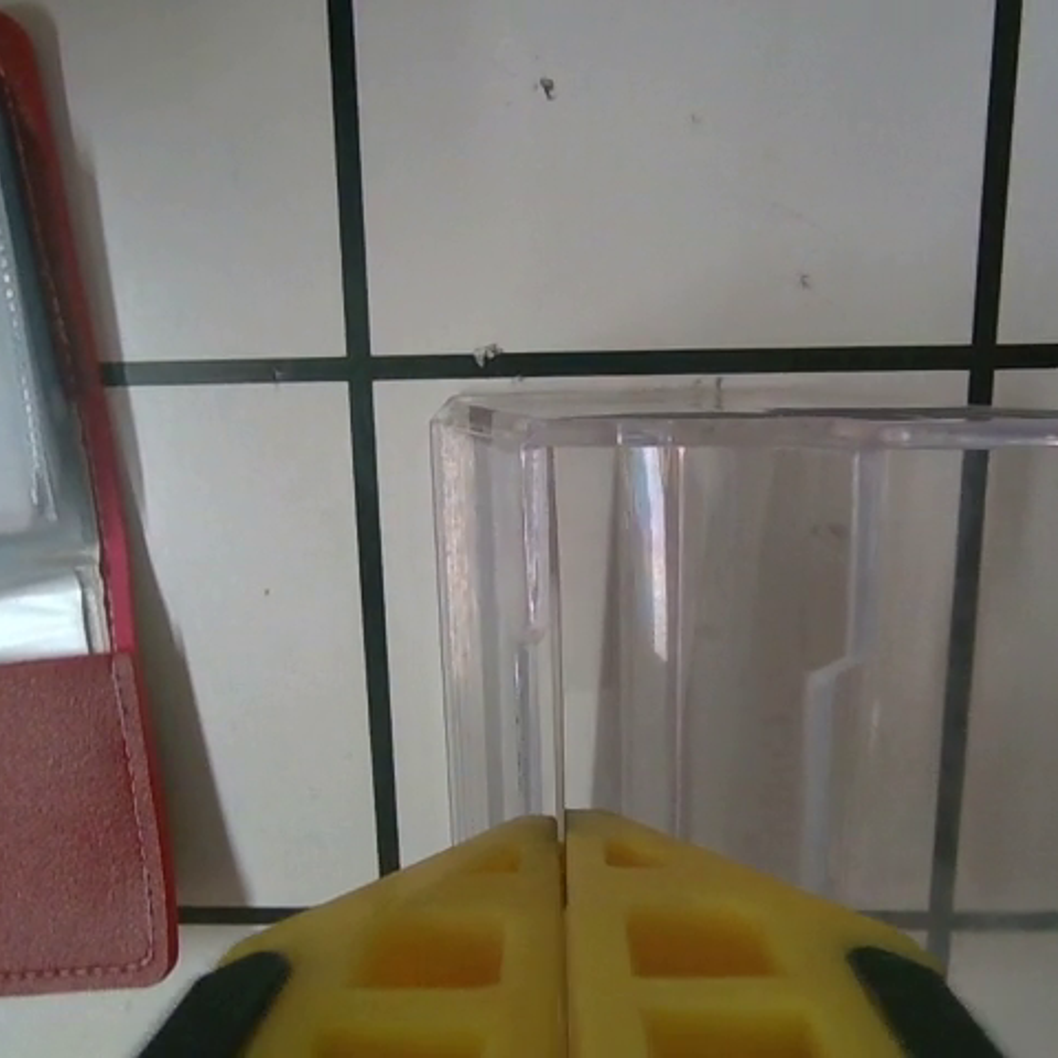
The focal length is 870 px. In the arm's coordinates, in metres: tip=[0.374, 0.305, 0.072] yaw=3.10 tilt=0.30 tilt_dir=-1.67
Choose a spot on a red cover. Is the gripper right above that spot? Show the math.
Red cover: pixel (3, 836)
Spot straight below the gripper: (553, 685)
Gap right in the image ≈ -0.098 m
Gap up in the image ≈ -0.026 m
Image right, in the arm's axes = (cos(yaw), sin(yaw)) = (cos(3.10), sin(3.10)) = (-0.999, 0.042)
Image up, in the arm's axes = (-sin(yaw), cos(yaw)) = (-0.042, -0.999)
Move = gap right × image right + gap up × image up = -0.098 × (-0.999, 0.042) + (-0.026) × (-0.042, -0.999) = (0.099, 0.022) m
Target = tip + move = (0.374, 0.305) + (0.099, 0.022) = (0.473, 0.327) m
Distance to move = √(0.099² + 0.022²) = 0.101 m
Lined up (within 0.02 m)? 0.101 ≥ 0.02, so no
